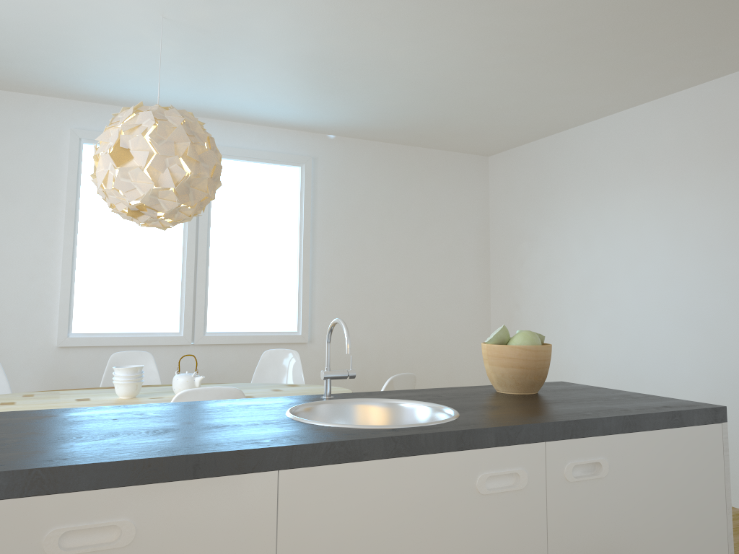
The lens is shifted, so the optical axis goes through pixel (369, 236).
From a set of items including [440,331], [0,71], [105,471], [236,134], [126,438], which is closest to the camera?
[105,471]

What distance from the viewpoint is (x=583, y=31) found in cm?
348

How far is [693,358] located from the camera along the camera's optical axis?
4.21 meters

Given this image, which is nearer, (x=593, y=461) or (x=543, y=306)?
(x=593, y=461)

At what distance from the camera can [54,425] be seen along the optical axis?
1.29 meters

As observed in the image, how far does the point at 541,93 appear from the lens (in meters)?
4.49

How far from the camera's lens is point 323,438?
1190 mm

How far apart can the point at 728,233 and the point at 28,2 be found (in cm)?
423

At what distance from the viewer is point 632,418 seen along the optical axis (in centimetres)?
150

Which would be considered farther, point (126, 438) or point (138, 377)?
point (138, 377)

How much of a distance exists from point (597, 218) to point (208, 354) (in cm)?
323

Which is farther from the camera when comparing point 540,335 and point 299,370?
point 299,370

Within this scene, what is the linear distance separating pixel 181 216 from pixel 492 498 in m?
2.34

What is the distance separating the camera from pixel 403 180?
5910mm

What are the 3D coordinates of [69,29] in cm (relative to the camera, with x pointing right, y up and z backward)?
(-166, 114, -353)

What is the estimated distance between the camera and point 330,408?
1643 millimetres

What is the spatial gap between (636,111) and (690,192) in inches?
31.3

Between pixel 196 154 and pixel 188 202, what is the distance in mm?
239

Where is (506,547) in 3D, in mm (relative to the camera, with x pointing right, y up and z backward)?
(280, -638, -1309)

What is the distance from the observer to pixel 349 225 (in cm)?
563

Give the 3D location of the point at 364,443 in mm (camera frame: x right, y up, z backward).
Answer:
(-10, -386, -1194)

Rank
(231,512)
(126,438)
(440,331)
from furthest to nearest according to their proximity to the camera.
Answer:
(440,331), (126,438), (231,512)

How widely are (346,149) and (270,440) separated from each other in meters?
4.65
